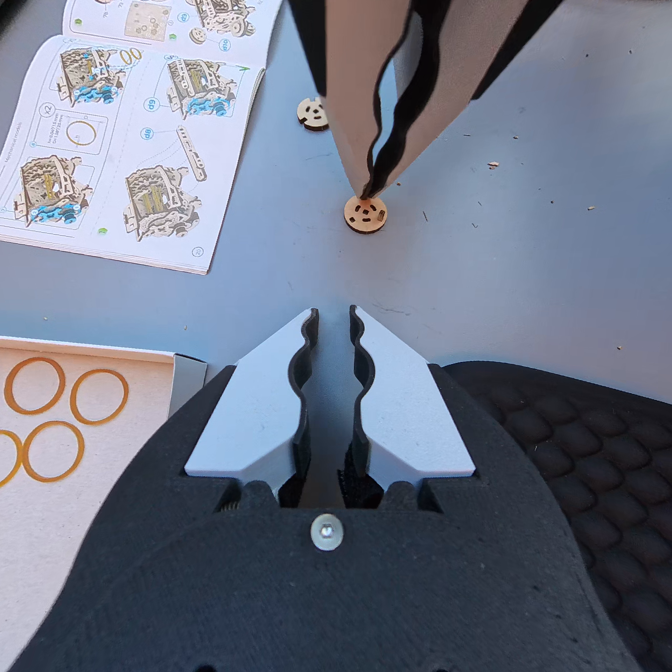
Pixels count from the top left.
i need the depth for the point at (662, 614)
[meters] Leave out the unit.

0.112

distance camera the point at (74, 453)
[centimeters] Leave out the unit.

13.7

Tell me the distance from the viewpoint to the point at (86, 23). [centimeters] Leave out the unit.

19.3

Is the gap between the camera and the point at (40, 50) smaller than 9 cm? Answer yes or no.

no

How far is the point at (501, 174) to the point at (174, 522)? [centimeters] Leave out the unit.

23.3

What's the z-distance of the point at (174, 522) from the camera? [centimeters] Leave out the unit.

5.5

